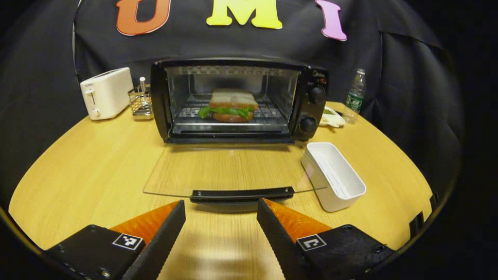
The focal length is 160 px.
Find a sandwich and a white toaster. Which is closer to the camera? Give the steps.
Sandwich: pixel (232, 107), depth: about 31.5 cm
White toaster: pixel (106, 87), depth: about 37.4 cm
Comparison: 31.5 < 37.4
Closer to the camera: sandwich
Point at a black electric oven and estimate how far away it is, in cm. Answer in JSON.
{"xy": [285, 85], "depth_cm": 32.5}
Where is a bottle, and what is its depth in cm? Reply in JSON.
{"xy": [356, 92], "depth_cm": 37.5}
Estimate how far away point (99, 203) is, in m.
0.184
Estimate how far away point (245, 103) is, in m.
0.319
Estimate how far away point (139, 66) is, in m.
0.594
